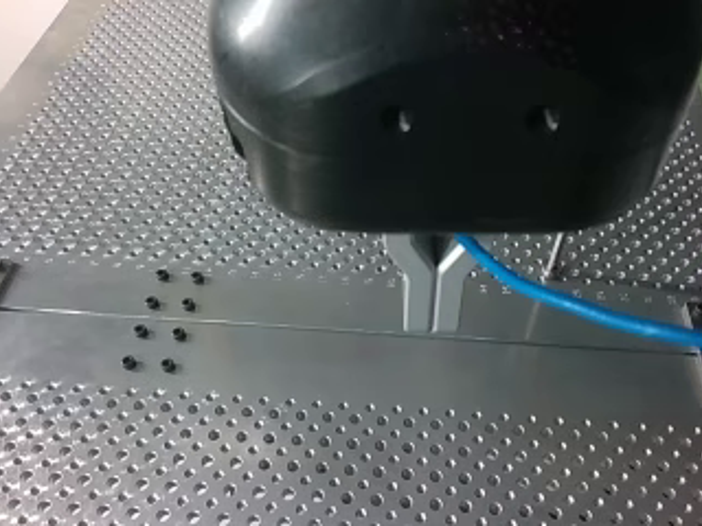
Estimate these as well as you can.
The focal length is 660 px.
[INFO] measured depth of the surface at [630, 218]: 0.63 m
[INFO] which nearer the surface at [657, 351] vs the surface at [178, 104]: the surface at [657, 351]
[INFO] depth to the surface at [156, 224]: 0.63 m
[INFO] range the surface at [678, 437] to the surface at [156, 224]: 0.48 m
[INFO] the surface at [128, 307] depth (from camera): 0.56 m
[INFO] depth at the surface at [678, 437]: 0.47 m
